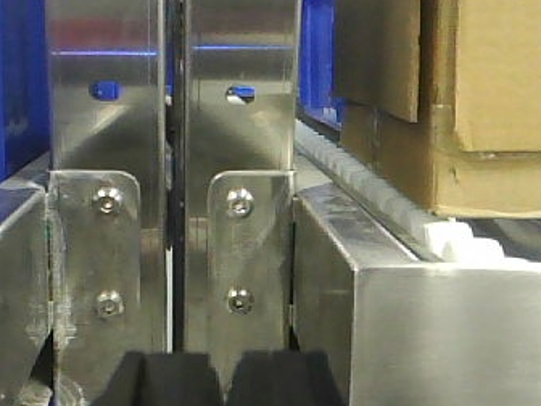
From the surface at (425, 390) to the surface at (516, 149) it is 11.3 cm.
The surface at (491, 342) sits 24.4 cm from the camera.
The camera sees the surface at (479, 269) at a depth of 27.4 cm.
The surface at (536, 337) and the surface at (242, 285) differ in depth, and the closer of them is the surface at (536, 337).
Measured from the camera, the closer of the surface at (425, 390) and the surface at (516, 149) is the surface at (425, 390).
